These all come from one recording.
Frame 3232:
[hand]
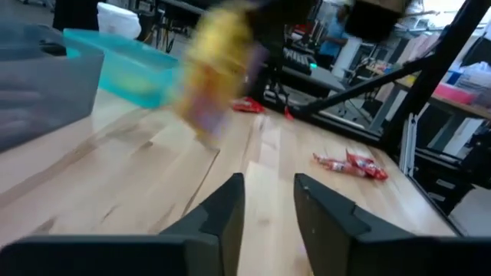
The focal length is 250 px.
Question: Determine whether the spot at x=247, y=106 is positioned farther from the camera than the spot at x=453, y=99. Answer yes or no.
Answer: No.

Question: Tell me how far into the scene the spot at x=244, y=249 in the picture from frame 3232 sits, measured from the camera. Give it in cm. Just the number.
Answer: 21.4

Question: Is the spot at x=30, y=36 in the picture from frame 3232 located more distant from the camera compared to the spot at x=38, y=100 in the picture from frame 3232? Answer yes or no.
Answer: Yes.

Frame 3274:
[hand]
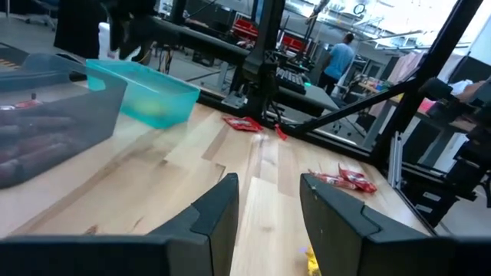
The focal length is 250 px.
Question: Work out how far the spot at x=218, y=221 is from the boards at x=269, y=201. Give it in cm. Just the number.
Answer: 29.1

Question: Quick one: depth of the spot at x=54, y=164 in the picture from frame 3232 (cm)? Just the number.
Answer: 22.8

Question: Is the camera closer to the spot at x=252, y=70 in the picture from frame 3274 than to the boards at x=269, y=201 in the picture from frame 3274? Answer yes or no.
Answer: No.

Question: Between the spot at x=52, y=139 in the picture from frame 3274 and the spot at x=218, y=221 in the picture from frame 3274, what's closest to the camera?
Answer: spot at x=218, y=221 in the picture from frame 3274

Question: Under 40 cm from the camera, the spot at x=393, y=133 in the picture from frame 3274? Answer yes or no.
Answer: No.

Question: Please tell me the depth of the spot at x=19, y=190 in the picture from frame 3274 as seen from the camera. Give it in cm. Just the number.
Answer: 22.9

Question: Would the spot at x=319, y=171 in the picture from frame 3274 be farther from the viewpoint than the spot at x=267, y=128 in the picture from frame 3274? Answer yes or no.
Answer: No.

